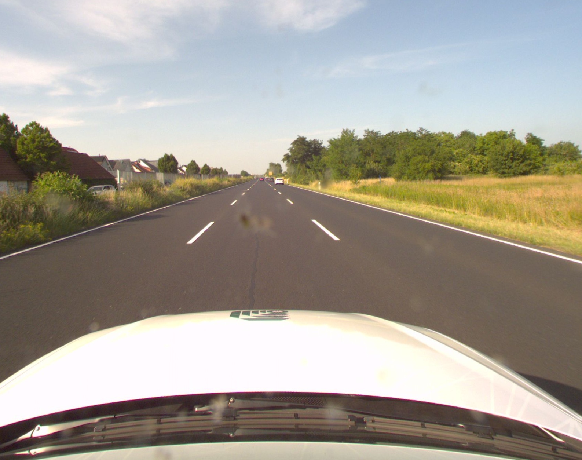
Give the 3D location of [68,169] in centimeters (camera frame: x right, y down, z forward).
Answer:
(-2550, -671, 3775)

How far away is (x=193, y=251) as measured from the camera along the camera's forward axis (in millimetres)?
7494

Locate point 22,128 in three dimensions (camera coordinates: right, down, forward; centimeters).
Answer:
(-2986, -1092, 3554)

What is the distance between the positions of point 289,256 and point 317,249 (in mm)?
862

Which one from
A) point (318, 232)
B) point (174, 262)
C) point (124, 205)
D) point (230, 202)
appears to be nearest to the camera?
point (174, 262)

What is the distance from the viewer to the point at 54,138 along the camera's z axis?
3783 cm

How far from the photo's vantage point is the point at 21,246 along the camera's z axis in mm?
7933

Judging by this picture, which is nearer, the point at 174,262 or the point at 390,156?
the point at 174,262

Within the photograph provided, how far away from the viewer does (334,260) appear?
265 inches

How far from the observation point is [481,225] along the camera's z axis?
427 inches

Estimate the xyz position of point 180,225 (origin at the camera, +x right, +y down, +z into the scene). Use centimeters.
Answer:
(-362, -14, 1141)

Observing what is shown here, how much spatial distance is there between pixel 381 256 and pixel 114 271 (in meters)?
4.81

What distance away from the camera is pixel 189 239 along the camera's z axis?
886 cm

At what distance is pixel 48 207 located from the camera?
34.4 feet

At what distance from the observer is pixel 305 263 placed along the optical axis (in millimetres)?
6378

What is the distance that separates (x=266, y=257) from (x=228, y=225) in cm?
464

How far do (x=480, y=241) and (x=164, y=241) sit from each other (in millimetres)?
7351

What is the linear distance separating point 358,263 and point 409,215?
323 inches

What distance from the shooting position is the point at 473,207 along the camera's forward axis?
18.9 m

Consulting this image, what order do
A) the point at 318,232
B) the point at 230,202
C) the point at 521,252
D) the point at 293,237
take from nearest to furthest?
the point at 521,252 < the point at 293,237 < the point at 318,232 < the point at 230,202

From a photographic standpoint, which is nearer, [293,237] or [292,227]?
[293,237]

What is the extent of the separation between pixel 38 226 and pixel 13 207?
1064 mm

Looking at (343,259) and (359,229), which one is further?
(359,229)
